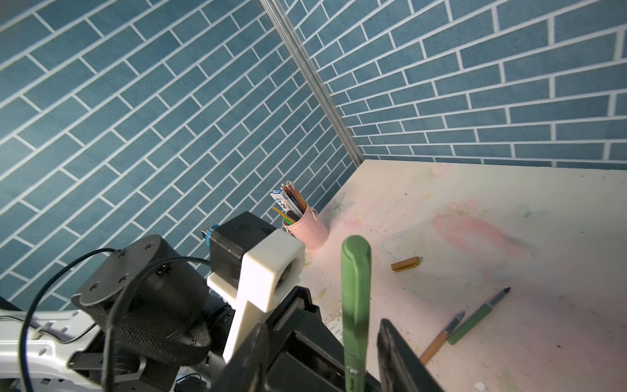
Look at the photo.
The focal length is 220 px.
Give me the fingertip distance to the green pen at (482, 312). No need to be exact. Answer: 37 cm.
